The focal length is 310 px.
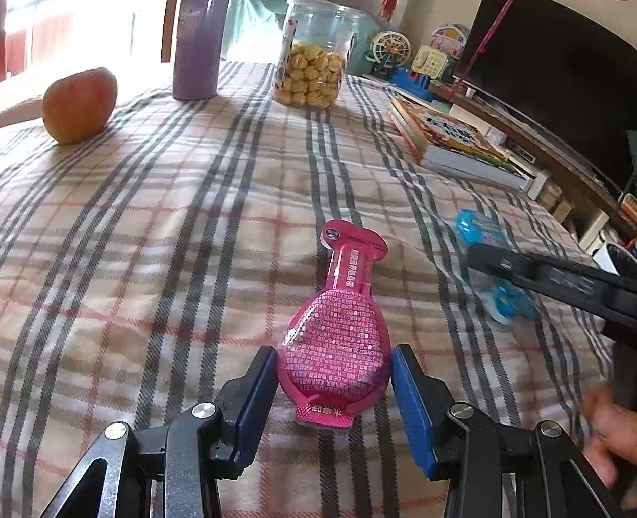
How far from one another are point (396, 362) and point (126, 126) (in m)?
0.337

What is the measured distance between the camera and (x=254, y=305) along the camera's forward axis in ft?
0.491

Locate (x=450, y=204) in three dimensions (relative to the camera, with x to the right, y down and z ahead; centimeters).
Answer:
(11.8, -5.0, 26.1)

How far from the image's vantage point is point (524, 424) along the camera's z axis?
12.6 centimetres

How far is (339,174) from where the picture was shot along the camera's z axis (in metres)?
0.255

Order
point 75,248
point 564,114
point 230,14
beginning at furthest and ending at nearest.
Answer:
point 230,14 → point 564,114 → point 75,248

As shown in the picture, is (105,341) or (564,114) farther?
(564,114)

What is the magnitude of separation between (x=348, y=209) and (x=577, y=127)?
1.545 m

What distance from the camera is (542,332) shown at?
176 millimetres

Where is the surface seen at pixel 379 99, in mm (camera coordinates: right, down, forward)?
(105, -285, 498)

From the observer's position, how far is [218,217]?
0.585ft

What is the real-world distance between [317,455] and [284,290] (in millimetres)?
82

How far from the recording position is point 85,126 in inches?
9.03

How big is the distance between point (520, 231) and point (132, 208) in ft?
1.073

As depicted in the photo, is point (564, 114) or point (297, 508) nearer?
point (297, 508)

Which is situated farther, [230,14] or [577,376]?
[230,14]

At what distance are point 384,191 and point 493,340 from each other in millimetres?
144

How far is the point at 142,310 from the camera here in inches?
5.16

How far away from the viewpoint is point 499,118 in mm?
1191

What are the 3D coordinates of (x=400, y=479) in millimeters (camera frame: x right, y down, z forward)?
(33, 91, 102)

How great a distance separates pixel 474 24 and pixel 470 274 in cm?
172.7

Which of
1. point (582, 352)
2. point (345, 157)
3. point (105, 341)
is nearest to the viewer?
point (105, 341)

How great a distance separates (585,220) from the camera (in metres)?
1.127
